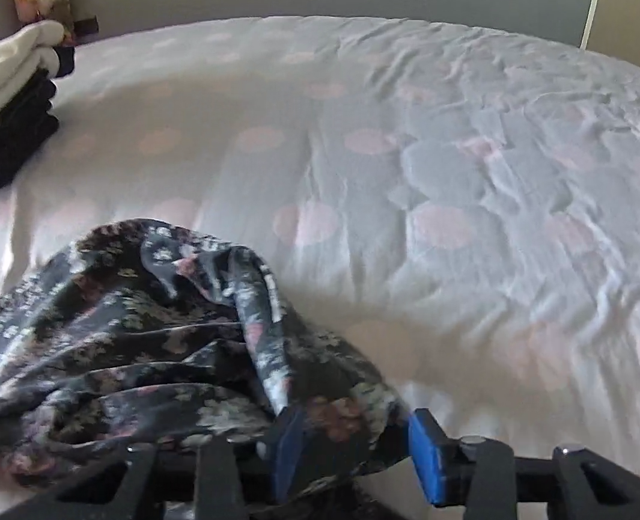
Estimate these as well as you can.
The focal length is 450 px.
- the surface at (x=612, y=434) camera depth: 11.4 inches
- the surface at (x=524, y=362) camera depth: 13.6 inches
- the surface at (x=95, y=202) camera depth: 21.3 inches
